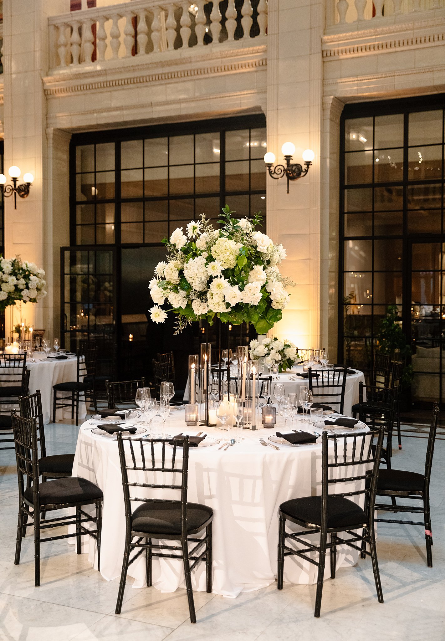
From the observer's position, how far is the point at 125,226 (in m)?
10.9

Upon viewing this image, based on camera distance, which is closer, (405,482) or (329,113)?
(405,482)

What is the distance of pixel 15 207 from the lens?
1080 centimetres

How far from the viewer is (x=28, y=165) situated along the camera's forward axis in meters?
10.7

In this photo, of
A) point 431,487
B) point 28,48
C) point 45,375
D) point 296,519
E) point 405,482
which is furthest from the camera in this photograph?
point 28,48

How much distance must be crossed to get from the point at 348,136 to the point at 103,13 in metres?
4.47

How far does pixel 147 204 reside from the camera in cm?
1069

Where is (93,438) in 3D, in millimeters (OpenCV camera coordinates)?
(-829, 759, 4055)

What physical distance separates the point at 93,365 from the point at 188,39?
17.3ft

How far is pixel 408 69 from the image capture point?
8.51 meters

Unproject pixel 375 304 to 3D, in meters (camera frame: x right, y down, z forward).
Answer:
(2.25, -0.23, 9.30)

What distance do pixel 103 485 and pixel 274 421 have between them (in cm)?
125

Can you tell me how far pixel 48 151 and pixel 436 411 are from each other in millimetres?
8621

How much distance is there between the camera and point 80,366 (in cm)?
955

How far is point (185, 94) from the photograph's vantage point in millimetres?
9766

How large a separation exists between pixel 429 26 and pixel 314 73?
5.17 feet

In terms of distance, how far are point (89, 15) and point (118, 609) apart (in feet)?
31.7

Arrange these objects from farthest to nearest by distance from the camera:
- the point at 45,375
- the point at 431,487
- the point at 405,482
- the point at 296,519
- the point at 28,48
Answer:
the point at 28,48 → the point at 45,375 → the point at 431,487 → the point at 405,482 → the point at 296,519

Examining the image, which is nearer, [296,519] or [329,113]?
[296,519]

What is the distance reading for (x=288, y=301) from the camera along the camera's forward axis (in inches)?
163

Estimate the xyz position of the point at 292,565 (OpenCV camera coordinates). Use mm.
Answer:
(422, 1476, 3809)

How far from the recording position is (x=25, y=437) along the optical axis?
398 cm

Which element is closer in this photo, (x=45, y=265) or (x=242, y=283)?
(x=242, y=283)
